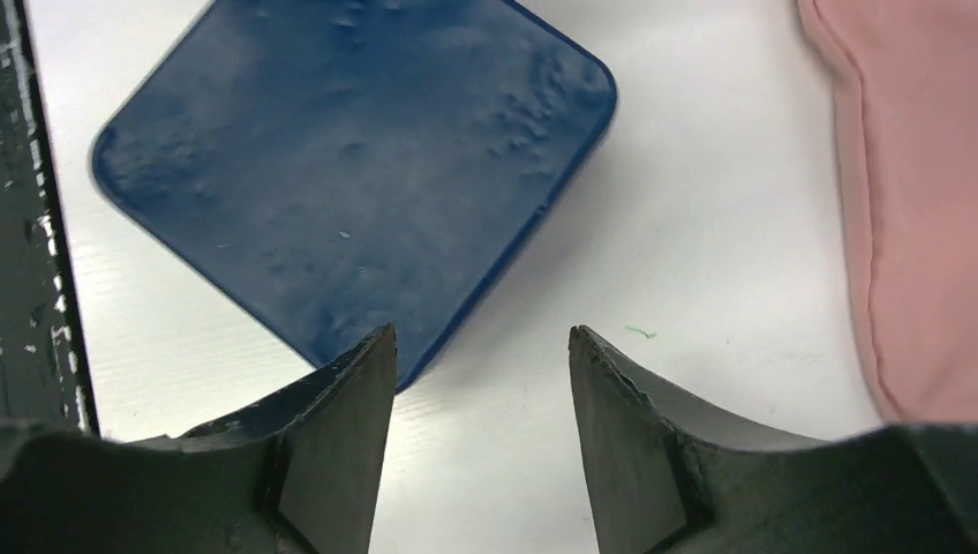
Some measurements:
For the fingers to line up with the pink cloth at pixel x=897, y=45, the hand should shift 23 cm right.
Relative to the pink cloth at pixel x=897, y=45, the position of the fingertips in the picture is lower.
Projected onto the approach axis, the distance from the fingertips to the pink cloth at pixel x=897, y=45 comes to 19 cm.
